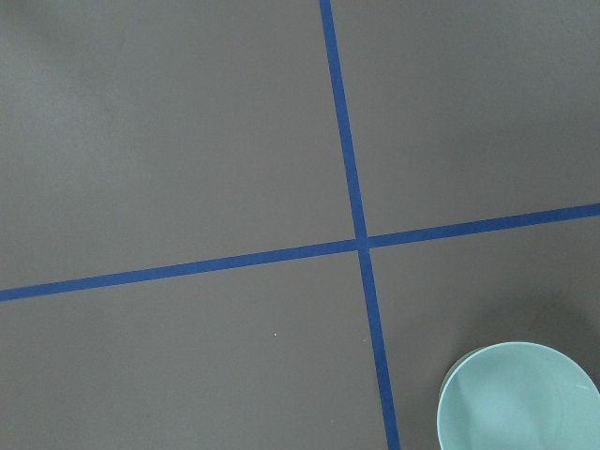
how far away is the spot at <230, 122> from the camera in this shot
Answer in a sentence. Answer: The spot at <230, 122> lies at roughly 39.8 centimetres from the camera.
Less than 20 centimetres between the lens and the spot at <185, 157>? Reply YES or NO. Answer: NO
How much distance separates the camera from the spot at <98, 225>? Answer in a sentence. Answer: As far as I can tell, the spot at <98, 225> is 40.0 centimetres from the camera.
Estimate the camera's range to the spot at <219, 148>. Answer in a sentence. Answer: The spot at <219, 148> appears at a camera distance of 39.7 centimetres.
depth from camera for the spot at <457, 130>
Answer in a sentence. Answer: The distance from the camera to the spot at <457, 130> comes out to 38.1 centimetres.
What depth does the camera see the spot at <379, 137> at? Answer in a sentence. Answer: The z-distance from the camera to the spot at <379, 137> is 38.7 centimetres.
